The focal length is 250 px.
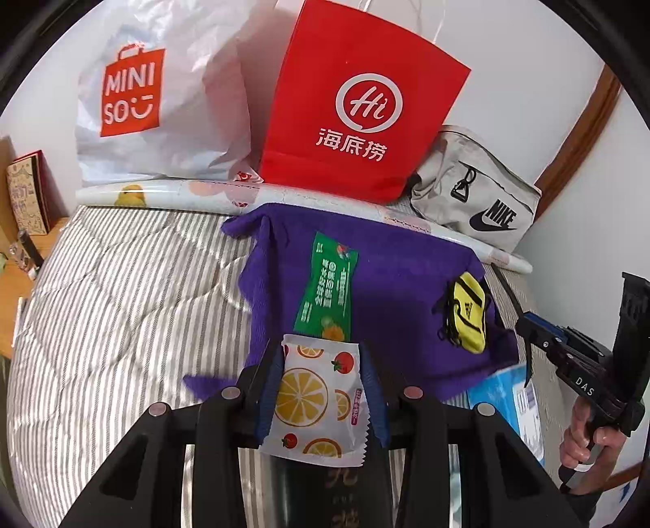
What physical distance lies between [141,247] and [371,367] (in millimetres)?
263

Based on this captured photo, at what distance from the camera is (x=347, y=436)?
3.92 inches

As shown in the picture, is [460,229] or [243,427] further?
[460,229]

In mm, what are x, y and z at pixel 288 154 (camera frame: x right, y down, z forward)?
(-44, -173, 305)

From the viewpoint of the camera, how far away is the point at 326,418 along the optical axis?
106 mm

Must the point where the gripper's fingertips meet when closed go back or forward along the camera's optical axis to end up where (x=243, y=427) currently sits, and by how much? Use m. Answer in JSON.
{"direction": "back", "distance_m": 0.066}

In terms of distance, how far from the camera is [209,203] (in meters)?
0.253

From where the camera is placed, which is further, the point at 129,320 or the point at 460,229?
the point at 460,229

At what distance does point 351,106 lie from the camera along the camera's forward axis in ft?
0.816

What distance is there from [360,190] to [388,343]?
0.233 meters

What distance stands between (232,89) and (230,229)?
16.5cm

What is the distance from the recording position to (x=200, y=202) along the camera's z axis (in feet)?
0.824

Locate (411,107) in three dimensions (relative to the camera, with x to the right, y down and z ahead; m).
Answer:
(0.116, -0.226, 0.248)

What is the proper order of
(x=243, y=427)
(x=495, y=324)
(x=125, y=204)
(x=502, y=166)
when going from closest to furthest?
(x=243, y=427)
(x=125, y=204)
(x=495, y=324)
(x=502, y=166)

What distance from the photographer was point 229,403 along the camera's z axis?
0.228 ft

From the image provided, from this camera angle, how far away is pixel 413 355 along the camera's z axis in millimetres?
249

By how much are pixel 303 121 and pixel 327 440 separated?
32.2 centimetres

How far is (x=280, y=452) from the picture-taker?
3.89 inches

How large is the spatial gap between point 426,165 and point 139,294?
44.1 centimetres

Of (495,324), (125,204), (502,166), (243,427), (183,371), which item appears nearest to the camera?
(243,427)

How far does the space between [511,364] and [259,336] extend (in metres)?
0.317

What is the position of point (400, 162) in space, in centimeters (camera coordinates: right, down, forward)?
(11.6, -17.5, 32.2)

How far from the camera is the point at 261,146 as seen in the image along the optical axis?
1.016 ft

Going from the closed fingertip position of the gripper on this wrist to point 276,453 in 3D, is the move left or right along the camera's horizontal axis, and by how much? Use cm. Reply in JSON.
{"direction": "left", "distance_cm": 2.1}

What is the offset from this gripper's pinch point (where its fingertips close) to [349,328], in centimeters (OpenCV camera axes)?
(2.8, 1.0, 11.0)

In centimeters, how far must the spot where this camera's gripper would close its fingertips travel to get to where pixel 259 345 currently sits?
6.4

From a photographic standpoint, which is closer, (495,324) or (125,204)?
(125,204)
